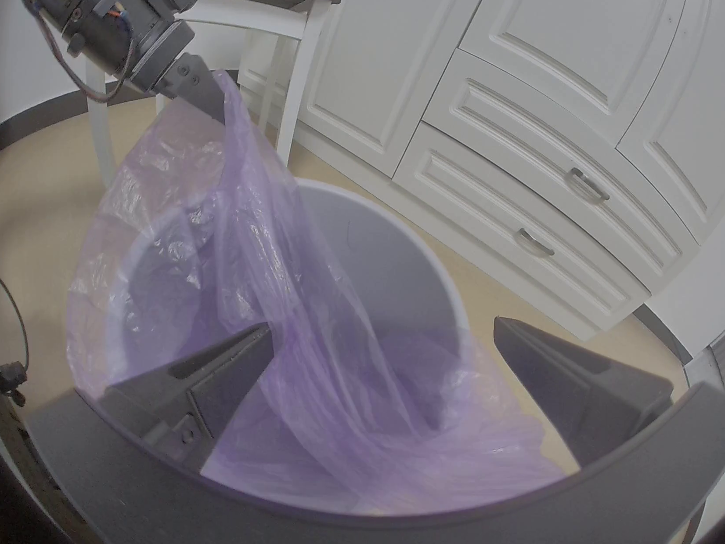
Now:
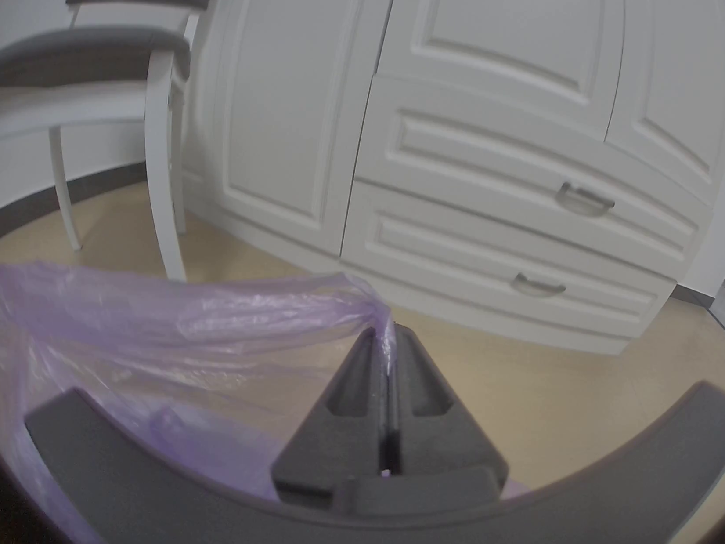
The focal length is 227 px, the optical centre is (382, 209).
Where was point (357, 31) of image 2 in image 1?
[450, 11]
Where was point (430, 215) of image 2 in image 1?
[469, 162]
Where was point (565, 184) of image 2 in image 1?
[574, 169]
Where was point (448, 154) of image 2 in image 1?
[495, 121]
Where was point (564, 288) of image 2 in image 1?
[553, 253]
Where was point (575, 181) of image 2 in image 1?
[583, 170]
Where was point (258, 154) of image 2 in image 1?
[347, 84]
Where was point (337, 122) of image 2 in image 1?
[418, 75]
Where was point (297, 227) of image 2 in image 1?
[363, 148]
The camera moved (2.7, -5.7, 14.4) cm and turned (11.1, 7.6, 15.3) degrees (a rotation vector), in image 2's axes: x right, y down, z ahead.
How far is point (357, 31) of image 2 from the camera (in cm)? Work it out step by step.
Same point in image 1: (450, 11)
Lens distortion: too large to triangulate
Depth ~ 32.6 cm
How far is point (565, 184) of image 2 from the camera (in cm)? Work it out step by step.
Same point in image 1: (574, 169)
Lens distortion: too large to triangulate
Depth ~ 30.6 cm
